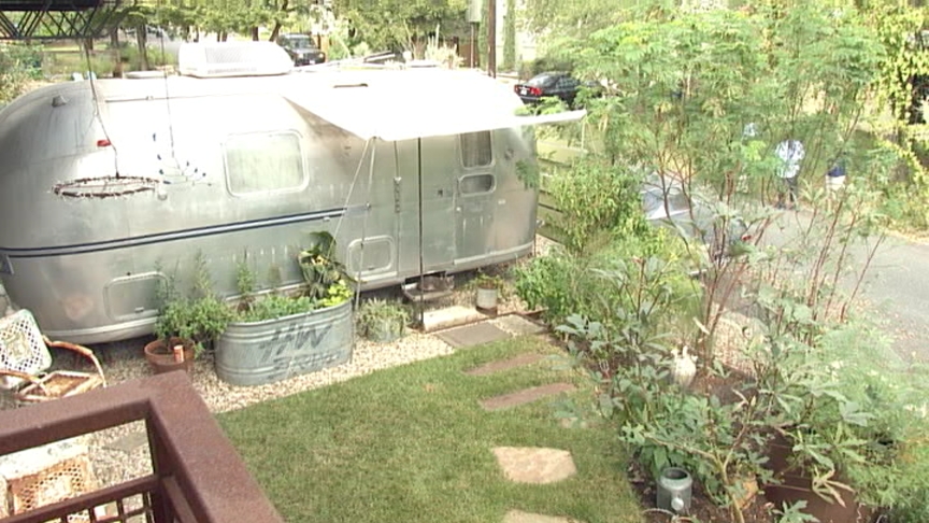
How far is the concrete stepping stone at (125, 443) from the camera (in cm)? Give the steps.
Opposite edges: (109, 449), (144, 432)
True size ≈ 31.1 cm
Size in the image = √((144 - 109)² + (449 - 432)²) = 39 px
Focal length ≈ 760 px
Distance = focal length · true size / size in the image = 760 · 31.1 / 39 = 606.1 cm
